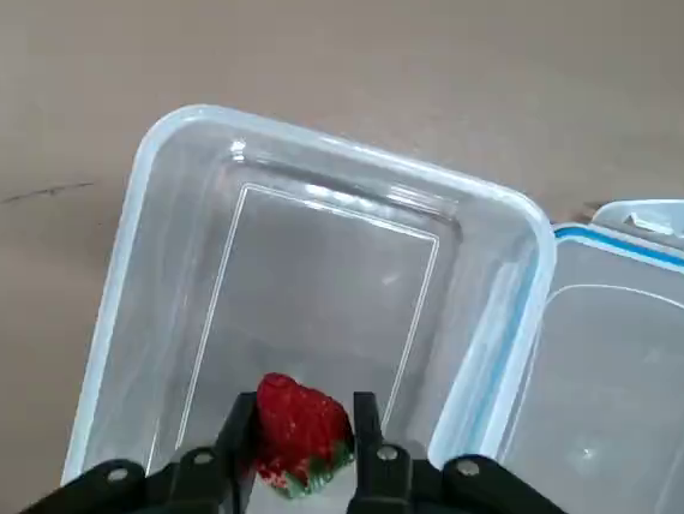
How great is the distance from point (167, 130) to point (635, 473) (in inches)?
9.72

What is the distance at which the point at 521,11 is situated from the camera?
0.630 ft

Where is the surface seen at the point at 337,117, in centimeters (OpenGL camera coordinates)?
(-0.2, 5.9, -19.5)

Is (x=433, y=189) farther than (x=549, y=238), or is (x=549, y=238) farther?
(x=433, y=189)

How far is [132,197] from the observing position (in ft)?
0.434

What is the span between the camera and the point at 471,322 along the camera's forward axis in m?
0.202

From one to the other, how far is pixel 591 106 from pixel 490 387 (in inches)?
4.96

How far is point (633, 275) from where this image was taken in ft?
0.675

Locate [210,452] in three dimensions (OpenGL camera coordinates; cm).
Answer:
(-3.1, -4.6, -11.0)

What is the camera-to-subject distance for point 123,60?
7.49 inches

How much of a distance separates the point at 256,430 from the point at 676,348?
19.1 cm

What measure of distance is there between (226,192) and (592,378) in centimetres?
18.3

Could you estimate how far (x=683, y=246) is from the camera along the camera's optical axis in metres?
0.204

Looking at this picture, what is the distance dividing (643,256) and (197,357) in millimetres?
202

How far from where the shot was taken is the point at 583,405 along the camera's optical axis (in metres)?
0.213

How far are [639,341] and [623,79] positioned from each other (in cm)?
11.5

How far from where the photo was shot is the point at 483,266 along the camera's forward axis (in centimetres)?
19.8

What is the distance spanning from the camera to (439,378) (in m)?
0.209

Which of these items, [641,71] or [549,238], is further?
[641,71]

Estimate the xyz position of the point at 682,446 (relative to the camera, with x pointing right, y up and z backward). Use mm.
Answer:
(157, -87, -217)
